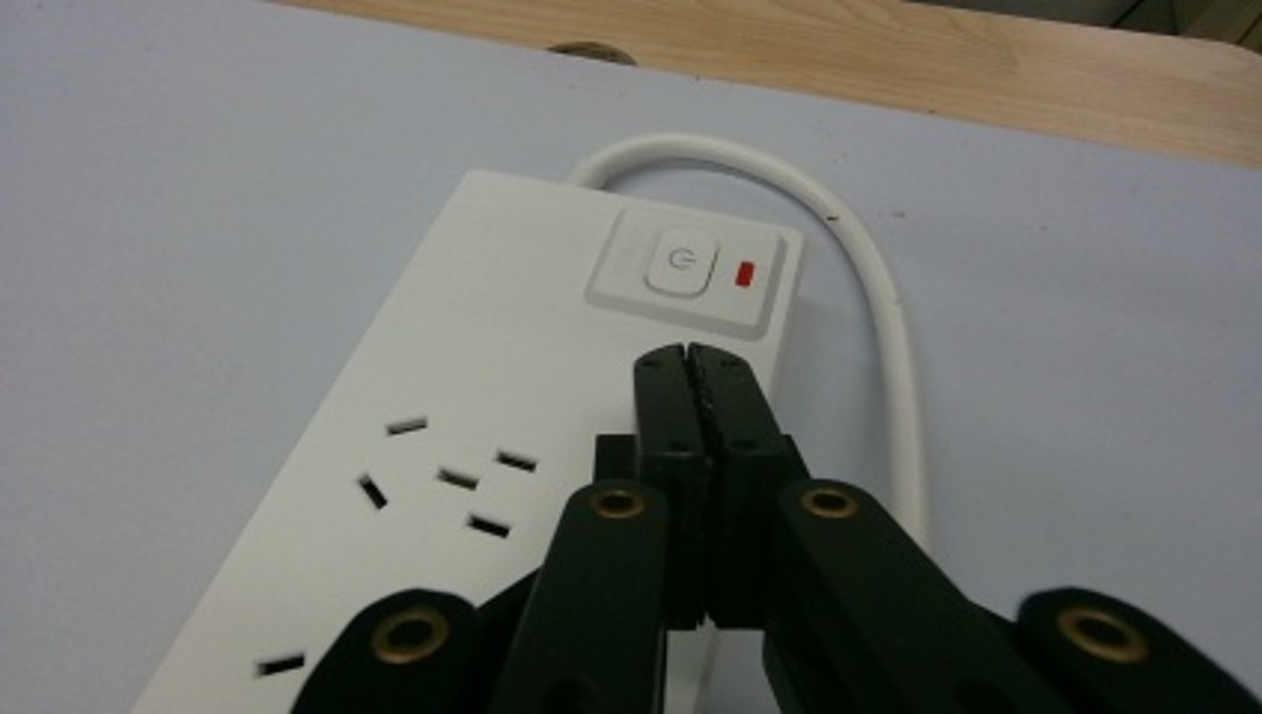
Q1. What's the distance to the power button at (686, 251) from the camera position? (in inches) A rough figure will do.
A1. 6

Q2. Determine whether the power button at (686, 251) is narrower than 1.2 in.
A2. yes

